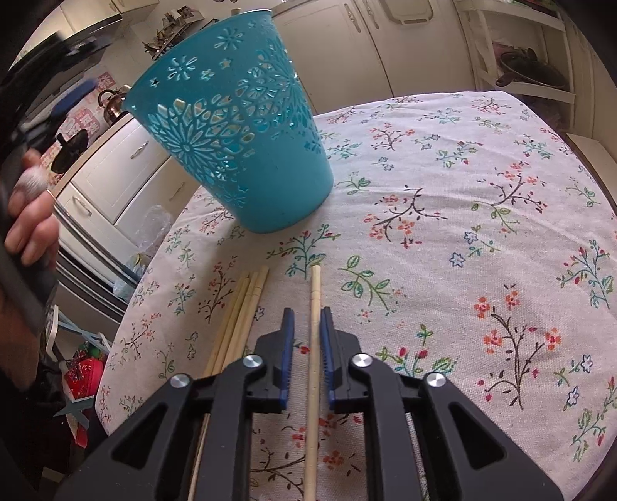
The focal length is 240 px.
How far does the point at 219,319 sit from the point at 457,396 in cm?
15.8

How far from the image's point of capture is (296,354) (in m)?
0.12

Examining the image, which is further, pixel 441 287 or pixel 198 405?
pixel 441 287

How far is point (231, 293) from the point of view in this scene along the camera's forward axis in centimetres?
17.6

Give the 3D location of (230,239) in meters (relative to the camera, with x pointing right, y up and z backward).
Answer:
(-0.075, 0.018, -0.219)

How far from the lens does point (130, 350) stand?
18.7cm

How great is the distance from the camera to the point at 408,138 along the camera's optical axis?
199mm

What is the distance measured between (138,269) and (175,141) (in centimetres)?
88.4

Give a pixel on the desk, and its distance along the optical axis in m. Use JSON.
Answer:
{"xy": [463, 231], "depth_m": 0.121}

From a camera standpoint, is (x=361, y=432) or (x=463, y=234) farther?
(x=463, y=234)

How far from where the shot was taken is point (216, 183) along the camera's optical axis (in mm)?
157

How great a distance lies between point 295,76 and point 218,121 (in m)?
0.07

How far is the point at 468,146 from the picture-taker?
0.518 ft

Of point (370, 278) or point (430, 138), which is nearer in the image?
point (370, 278)

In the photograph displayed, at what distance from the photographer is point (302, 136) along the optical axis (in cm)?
15.2

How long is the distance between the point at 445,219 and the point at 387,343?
87mm

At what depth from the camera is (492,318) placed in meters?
0.09

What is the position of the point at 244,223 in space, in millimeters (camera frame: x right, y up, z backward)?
(-56, 31, -202)
